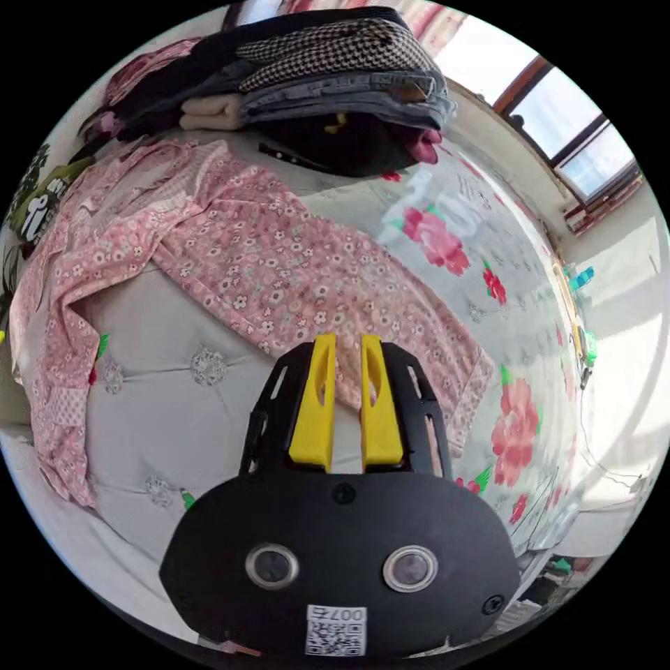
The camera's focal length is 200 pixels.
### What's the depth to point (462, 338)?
About 9.9 inches.

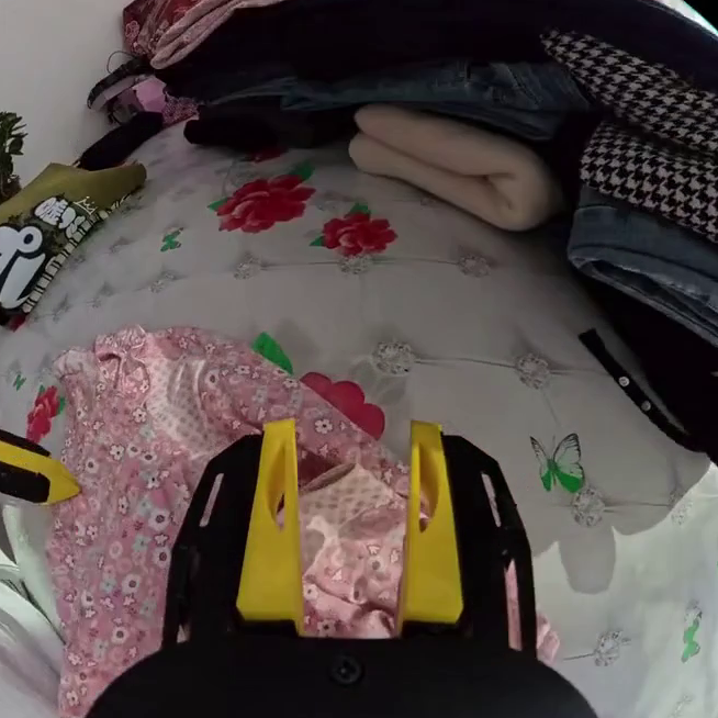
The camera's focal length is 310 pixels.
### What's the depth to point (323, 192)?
About 14.2 inches.

